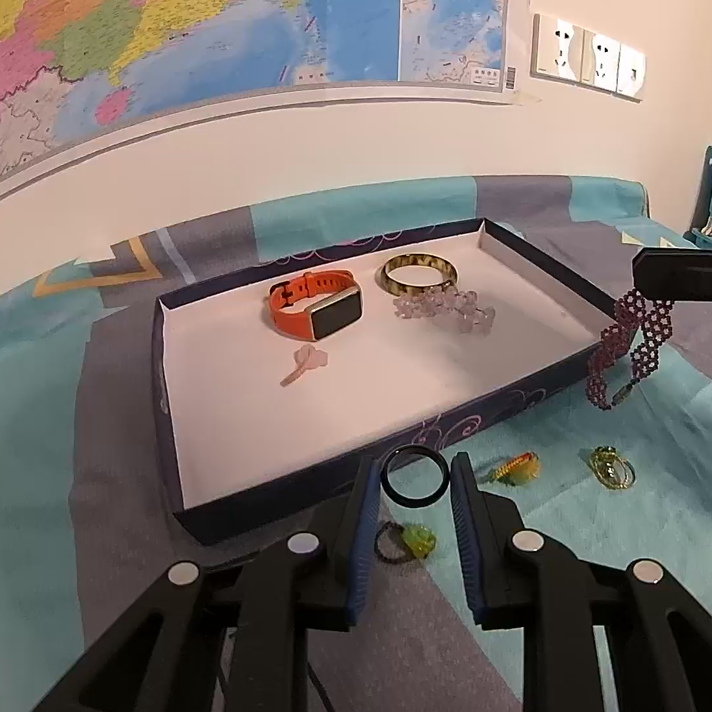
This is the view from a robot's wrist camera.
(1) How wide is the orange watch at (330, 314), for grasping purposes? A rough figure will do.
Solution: 6cm
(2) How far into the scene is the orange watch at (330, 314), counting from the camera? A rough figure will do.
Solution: 25cm
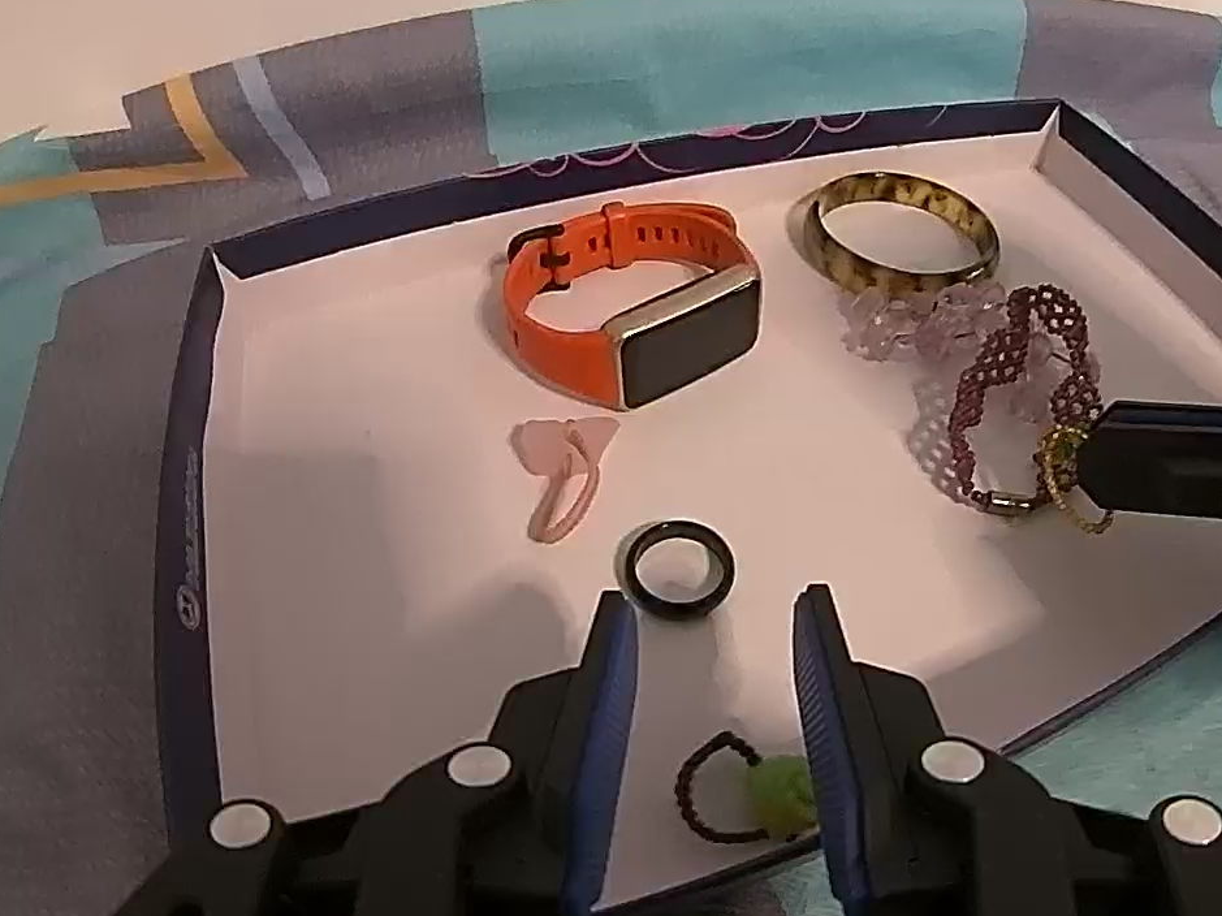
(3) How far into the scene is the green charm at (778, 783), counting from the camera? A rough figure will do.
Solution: 12cm
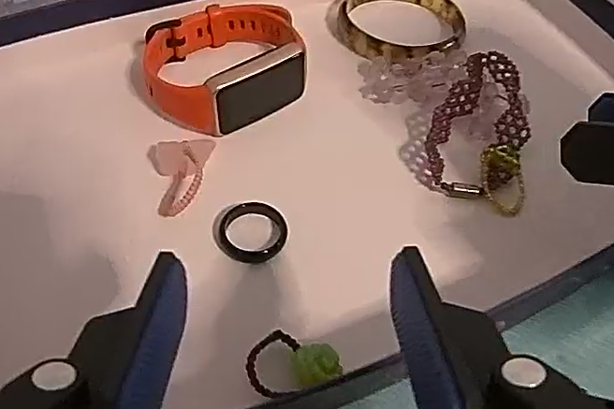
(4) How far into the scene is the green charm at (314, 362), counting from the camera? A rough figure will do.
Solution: 15cm
